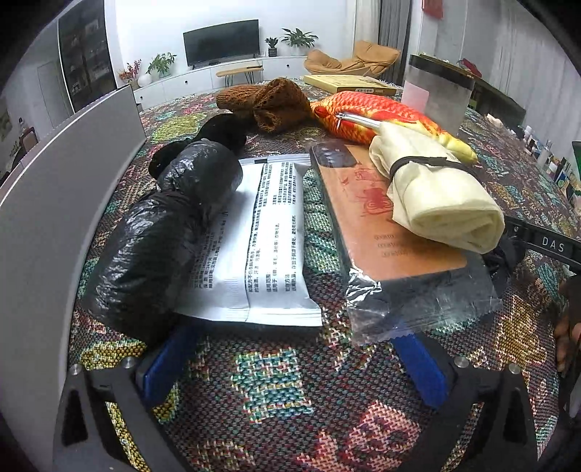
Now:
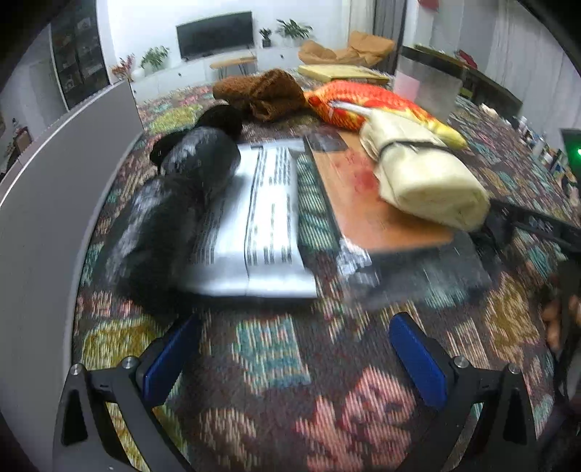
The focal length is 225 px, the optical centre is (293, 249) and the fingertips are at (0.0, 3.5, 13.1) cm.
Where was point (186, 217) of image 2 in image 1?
[183, 237]
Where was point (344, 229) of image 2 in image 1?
[352, 252]
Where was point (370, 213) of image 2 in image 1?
[380, 235]
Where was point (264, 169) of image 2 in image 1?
[268, 185]
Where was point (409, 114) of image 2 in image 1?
[419, 127]
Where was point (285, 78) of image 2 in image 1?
[290, 87]
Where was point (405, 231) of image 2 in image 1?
[417, 255]
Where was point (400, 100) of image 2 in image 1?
[410, 111]
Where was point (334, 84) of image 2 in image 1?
[341, 94]
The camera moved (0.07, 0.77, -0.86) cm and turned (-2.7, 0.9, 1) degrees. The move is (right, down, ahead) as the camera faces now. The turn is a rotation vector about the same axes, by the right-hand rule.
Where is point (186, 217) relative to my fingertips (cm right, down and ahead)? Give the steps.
Match in image 1: (183, 237)
Lens distortion: too large to triangulate
Estimated depth ≈ 9.8 cm
Right of the camera ≈ -5.1 cm
Down from the camera ≈ -1.6 cm
Offset = (right, down, depth) − fingertips = (-5.1, -1.6, 9.8) − (0.0, 3.5, 13.1) = (-5.1, -5.1, -3.3) cm
If I closed now, would that point be between the fingertips? no
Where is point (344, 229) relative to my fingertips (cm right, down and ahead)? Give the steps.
Match in image 1: (352, 252)
Lens distortion: too large to triangulate
Estimated depth ≈ 14.1 cm
Right of the camera = (x − centre x) × depth ÷ focal length = (344 − 293) × 14.1 ÷ 225 = 3.2 cm
Down from the camera = (y − centre y) × depth ÷ focal length = (229 − 249) × 14.1 ÷ 225 = -1.3 cm
Offset = (right, down, depth) − fingertips = (3.2, -1.3, 14.1) − (0.0, 3.5, 13.1) = (3.2, -4.8, 1.0) cm
If I closed now, would that point be between the fingertips? no
